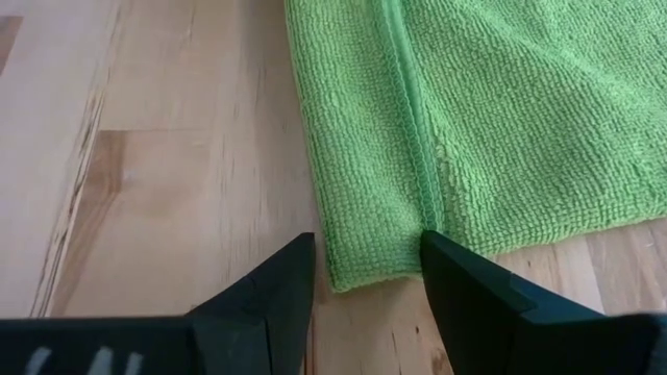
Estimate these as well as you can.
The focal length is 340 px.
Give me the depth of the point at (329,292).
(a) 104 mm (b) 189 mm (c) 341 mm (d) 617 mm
a
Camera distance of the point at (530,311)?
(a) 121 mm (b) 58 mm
b
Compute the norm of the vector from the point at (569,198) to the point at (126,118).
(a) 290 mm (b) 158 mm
b
